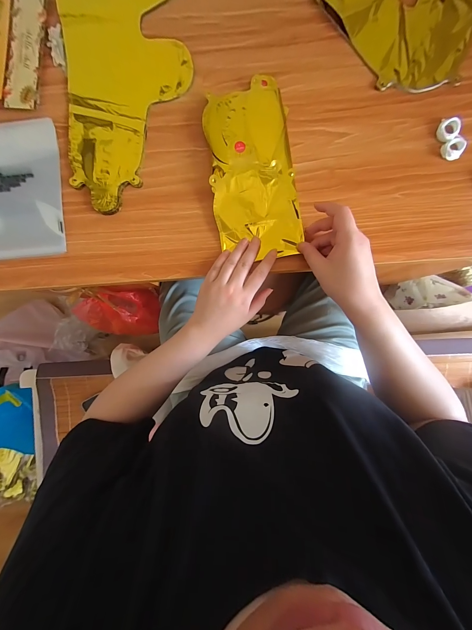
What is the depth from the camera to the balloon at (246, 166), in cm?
36.2
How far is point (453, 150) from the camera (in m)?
0.356
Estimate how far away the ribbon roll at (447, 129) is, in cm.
35.9
